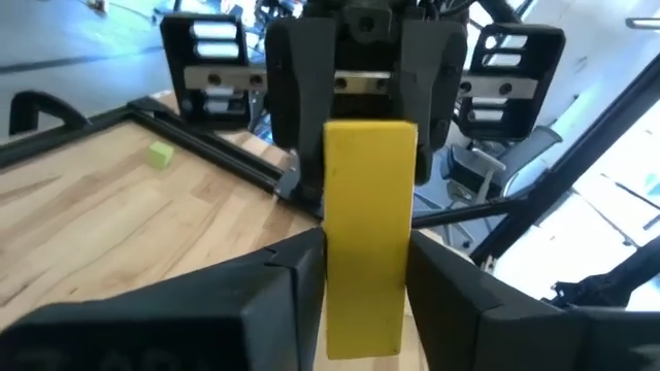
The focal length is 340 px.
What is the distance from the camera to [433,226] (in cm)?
63.3

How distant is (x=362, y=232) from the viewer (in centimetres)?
9.9

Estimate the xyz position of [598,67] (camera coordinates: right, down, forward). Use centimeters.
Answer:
(275.1, -126.3, 342.8)

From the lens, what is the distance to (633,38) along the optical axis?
3263mm

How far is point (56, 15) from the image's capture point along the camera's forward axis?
2.648 m

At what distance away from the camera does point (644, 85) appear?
1.548ft

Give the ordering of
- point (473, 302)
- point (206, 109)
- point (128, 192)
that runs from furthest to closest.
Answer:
point (128, 192) → point (206, 109) → point (473, 302)

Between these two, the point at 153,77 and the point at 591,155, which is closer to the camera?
the point at 591,155

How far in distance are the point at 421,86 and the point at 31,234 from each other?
17.70 inches

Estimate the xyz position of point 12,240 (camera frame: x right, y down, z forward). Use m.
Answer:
(-0.344, 0.055, 0.355)

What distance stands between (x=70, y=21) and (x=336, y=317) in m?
3.655

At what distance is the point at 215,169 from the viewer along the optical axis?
626mm

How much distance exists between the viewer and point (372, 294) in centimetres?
10.4

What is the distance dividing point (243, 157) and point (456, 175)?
2164mm

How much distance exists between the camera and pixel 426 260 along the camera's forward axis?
3.28 inches

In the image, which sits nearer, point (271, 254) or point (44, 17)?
point (271, 254)

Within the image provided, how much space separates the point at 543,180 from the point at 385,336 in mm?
579
